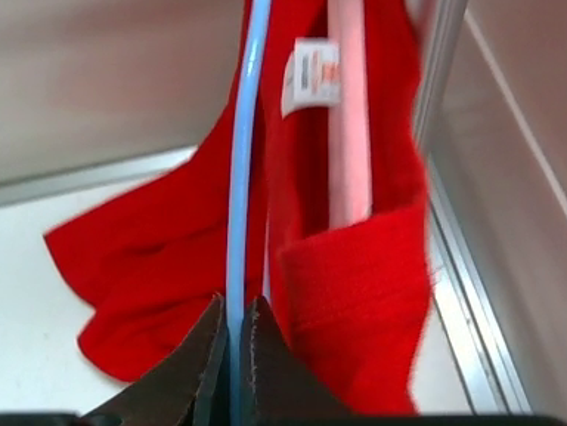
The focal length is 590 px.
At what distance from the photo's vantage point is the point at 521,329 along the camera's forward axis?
515 millimetres

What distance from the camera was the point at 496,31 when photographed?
465 millimetres

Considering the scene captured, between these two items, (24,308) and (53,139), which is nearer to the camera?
(24,308)

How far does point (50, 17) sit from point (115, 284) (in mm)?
237

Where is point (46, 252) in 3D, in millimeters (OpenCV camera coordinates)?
(-235, 39, 567)

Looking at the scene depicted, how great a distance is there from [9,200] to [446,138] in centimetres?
45.3

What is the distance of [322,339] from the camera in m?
0.119

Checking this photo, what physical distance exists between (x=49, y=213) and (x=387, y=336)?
536 millimetres

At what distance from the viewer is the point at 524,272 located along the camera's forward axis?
49.5cm

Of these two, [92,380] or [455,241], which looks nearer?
[92,380]

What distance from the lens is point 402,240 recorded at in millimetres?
123

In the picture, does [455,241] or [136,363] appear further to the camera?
[455,241]

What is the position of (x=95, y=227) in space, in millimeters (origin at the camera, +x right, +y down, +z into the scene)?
(-185, 14, 566)

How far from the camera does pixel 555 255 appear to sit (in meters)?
0.447

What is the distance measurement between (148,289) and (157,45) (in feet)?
0.708

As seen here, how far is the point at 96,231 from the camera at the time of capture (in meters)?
0.564

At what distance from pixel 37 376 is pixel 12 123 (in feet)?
0.782

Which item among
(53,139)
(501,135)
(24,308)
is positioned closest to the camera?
(501,135)

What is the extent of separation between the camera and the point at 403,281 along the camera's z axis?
4.74 inches

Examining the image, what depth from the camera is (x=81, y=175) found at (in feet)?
2.019

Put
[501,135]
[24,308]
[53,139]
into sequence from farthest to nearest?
1. [53,139]
2. [24,308]
3. [501,135]

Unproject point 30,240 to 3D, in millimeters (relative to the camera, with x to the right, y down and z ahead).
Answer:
(-254, 27, 573)

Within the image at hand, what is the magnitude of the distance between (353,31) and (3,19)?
385 mm
